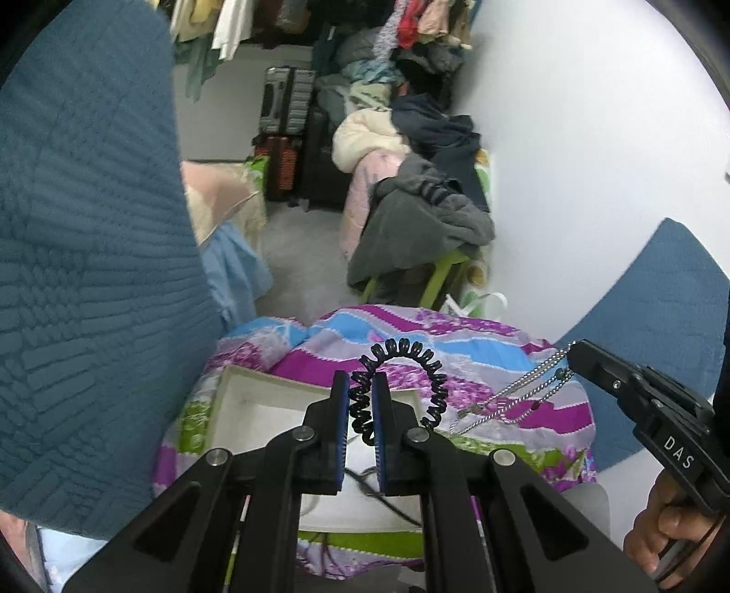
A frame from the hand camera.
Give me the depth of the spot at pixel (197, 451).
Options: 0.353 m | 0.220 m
0.220 m
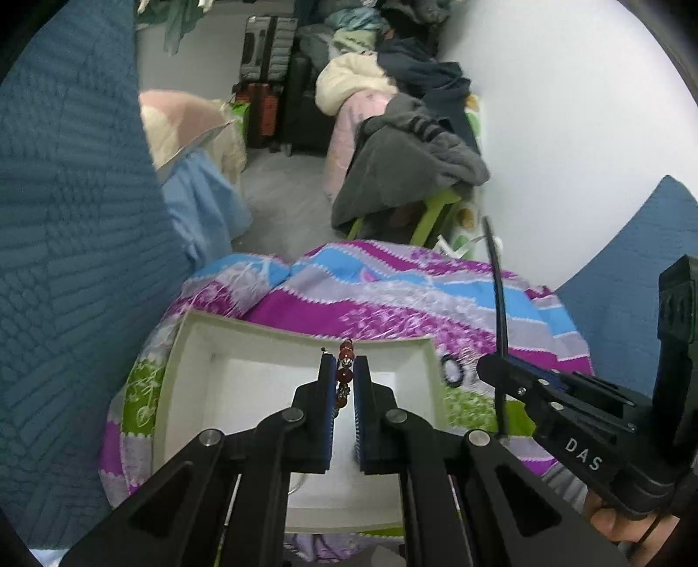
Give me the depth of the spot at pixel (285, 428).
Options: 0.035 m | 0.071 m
0.071 m
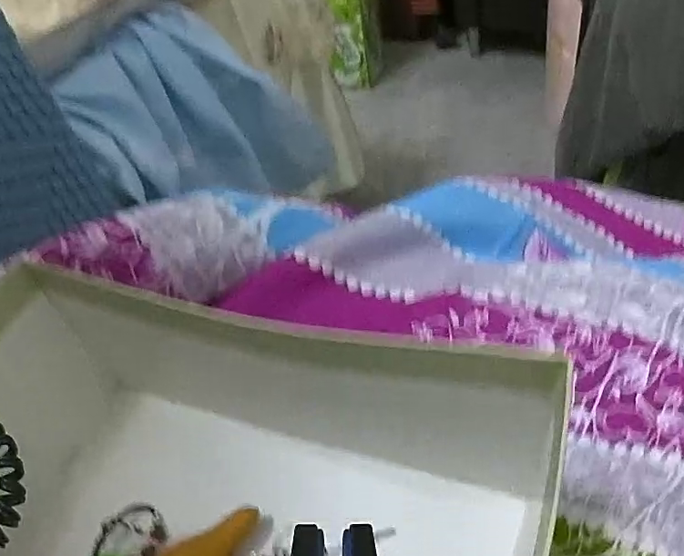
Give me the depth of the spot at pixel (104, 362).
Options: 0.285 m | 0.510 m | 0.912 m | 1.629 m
0.285 m
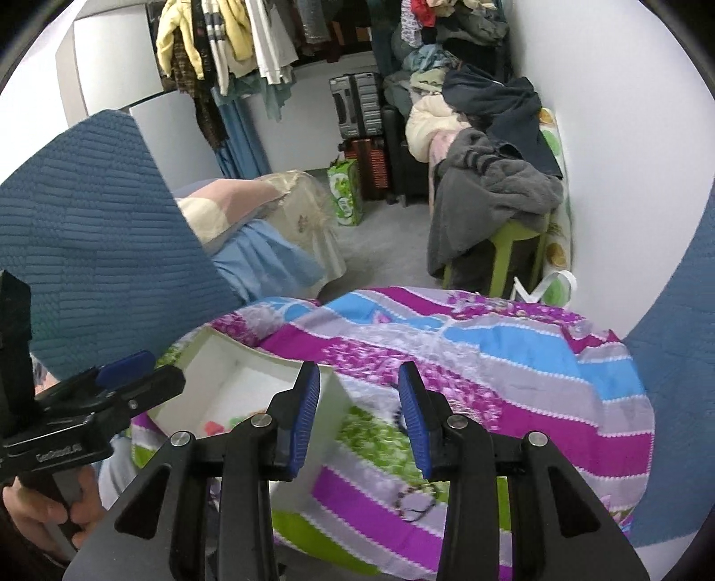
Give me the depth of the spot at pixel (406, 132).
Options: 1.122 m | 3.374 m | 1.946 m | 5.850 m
1.122 m
